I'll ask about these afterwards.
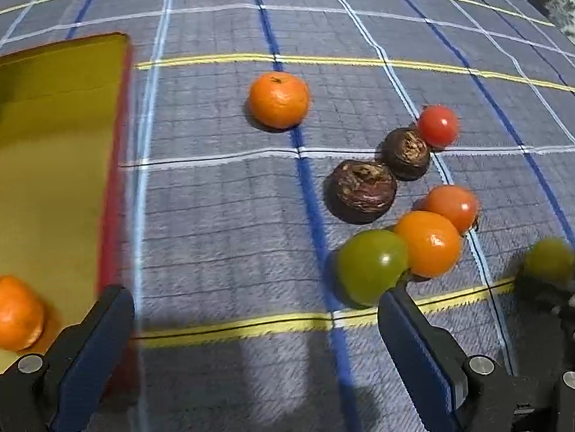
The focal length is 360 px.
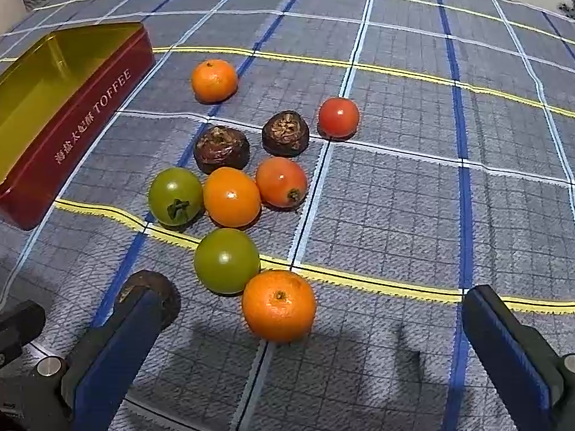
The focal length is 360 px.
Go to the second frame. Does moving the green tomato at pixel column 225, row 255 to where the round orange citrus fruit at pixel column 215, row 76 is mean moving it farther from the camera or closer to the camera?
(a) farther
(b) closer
(a)
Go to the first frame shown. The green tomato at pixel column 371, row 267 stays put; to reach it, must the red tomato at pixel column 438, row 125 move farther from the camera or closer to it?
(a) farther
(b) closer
(b)
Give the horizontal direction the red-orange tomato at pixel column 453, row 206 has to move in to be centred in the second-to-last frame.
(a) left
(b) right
(a)
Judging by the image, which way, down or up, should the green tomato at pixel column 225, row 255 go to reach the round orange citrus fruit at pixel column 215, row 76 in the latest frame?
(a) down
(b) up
(b)
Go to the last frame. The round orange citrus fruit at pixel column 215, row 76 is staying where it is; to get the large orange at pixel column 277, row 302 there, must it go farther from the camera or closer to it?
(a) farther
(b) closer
(a)
